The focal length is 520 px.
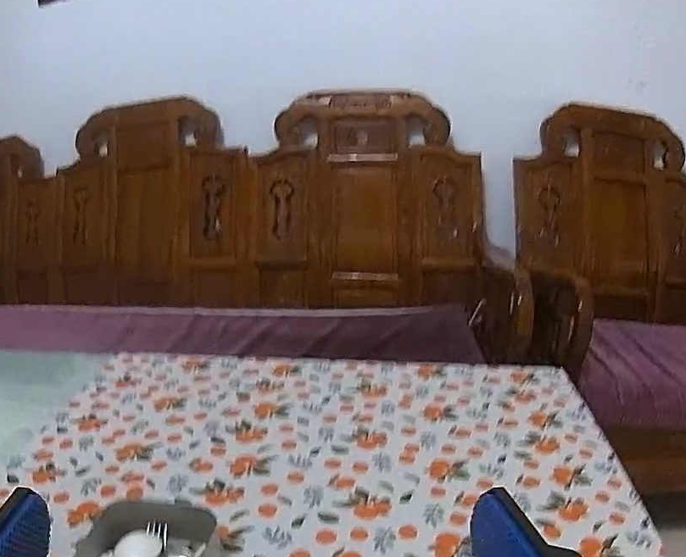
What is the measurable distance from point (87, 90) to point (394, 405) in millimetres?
1534

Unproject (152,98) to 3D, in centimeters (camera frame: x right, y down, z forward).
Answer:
(-61.0, -61.9, 159.4)

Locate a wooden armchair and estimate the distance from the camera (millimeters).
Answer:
(677, 371), 1065 millimeters

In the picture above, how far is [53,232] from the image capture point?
64.52 inches

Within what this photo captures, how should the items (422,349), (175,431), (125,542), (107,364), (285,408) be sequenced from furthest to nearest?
(422,349) → (107,364) → (285,408) → (175,431) → (125,542)

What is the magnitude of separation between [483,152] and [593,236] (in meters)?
0.418

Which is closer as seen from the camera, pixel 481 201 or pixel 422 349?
pixel 422 349

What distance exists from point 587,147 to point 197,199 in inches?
48.31

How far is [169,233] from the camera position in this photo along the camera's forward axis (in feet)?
5.238

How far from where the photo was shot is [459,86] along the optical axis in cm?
150.4

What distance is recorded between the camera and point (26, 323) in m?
1.444

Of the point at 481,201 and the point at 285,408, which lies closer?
the point at 285,408

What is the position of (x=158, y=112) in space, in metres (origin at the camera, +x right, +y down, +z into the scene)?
(-0.577, -0.558, 1.574)

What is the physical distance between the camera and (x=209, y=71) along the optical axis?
156.0cm

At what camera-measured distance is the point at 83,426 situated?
687 mm

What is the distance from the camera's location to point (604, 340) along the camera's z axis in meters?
1.266

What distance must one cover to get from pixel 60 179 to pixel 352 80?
41.40 inches

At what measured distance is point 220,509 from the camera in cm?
53.3
